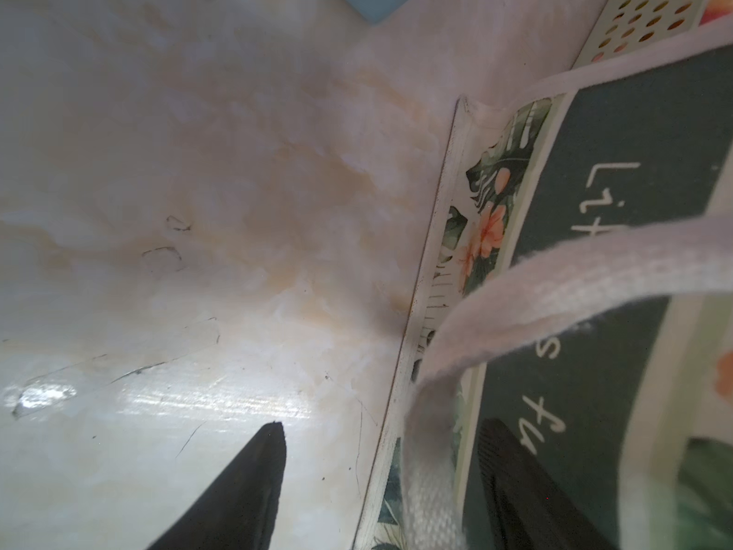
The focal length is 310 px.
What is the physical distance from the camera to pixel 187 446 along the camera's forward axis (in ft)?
0.49

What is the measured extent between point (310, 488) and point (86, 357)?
0.427 ft

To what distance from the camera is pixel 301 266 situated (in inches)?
6.42

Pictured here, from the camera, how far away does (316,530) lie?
194mm

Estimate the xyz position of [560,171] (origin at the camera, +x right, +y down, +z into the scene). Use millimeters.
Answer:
(83, -42, 128)

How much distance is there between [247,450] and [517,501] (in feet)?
0.22

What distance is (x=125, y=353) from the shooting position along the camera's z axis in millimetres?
132

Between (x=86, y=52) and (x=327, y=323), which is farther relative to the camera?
(x=327, y=323)

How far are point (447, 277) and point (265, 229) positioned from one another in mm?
124

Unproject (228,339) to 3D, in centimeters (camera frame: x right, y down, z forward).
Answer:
(-6.5, 2.8, 15.1)

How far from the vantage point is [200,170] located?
134 mm

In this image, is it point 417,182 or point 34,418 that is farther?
point 417,182

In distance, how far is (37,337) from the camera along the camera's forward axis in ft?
0.39

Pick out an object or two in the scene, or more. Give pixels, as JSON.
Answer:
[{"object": "cream handle", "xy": [605, 267]}]

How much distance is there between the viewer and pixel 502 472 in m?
0.08

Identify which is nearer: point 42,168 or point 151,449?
point 42,168

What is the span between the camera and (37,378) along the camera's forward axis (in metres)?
0.12

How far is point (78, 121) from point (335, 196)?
0.10 metres
